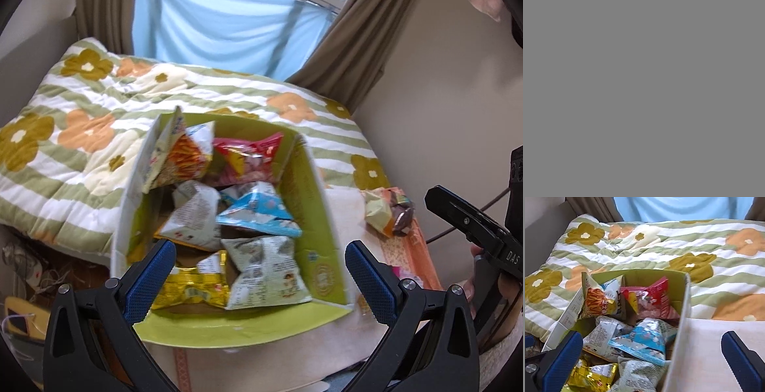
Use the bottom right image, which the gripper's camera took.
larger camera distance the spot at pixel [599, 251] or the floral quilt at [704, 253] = spot at pixel [599, 251]
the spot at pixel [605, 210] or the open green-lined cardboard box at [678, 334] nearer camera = open green-lined cardboard box at [678, 334]
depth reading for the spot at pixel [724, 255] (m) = 0.779
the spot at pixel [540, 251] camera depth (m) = 1.073
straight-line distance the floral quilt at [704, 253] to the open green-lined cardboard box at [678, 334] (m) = 0.716
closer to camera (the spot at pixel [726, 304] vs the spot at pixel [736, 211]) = spot at pixel [726, 304]
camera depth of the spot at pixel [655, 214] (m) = 1.415
